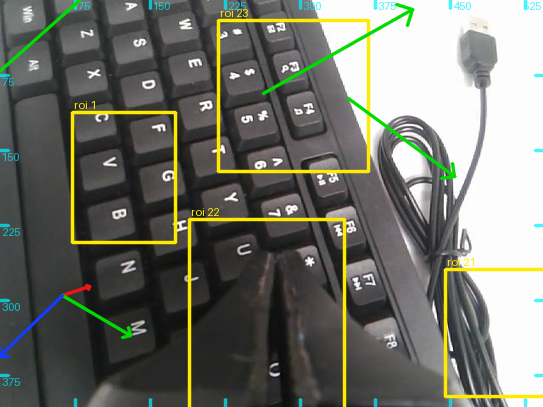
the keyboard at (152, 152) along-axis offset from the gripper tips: 4.7 cm
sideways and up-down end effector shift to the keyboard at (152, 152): left 4.4 cm, up 3.2 cm
